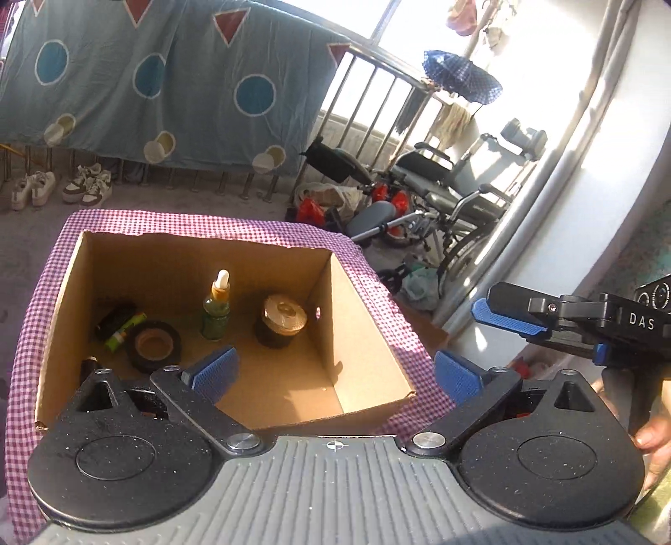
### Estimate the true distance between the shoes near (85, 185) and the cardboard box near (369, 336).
approx. 1.457 metres

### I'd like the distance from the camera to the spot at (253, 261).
approx. 0.367 metres

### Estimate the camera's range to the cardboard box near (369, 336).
approx. 0.323 metres

